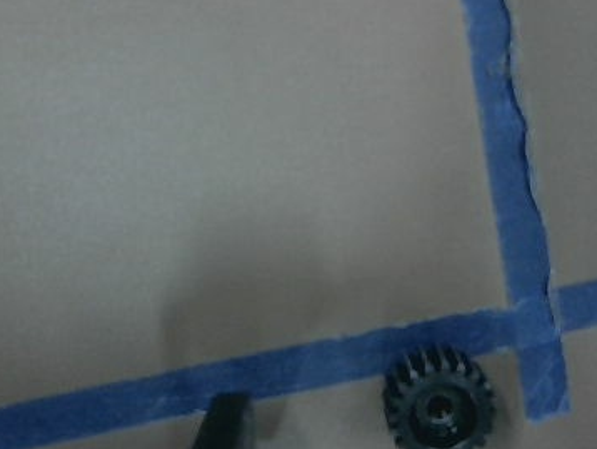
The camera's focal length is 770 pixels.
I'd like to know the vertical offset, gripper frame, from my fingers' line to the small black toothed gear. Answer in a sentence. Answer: In gripper coordinates, the vertical delta from the gripper's pointing axis to the small black toothed gear is 8 millimetres up.
